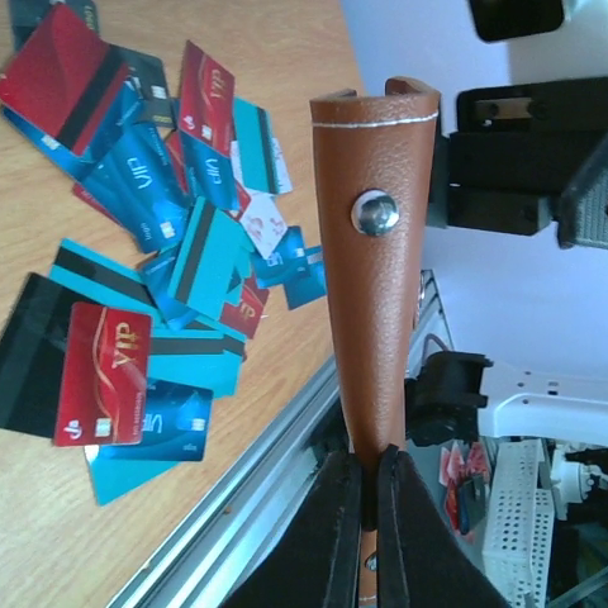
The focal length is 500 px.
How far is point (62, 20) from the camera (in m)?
0.307
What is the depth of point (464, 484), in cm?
78.7
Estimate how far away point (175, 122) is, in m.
0.379
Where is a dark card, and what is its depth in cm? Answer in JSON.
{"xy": [18, 392], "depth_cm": 26.6}
